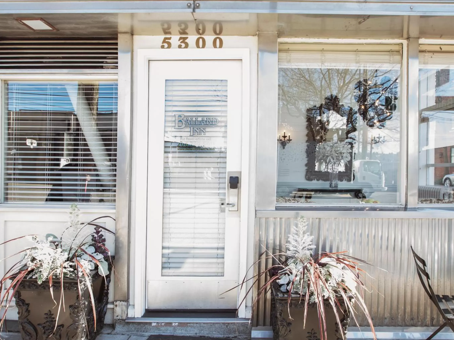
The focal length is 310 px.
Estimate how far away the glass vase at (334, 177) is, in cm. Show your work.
Edge pixels: (333, 166), (333, 188)
Real span ≈ 23.4 cm
Span in the image = 188 - 166 = 22 px
Depth = focal length × real span / span in the image = 310 × 23.4 / 22 = 329.7 cm
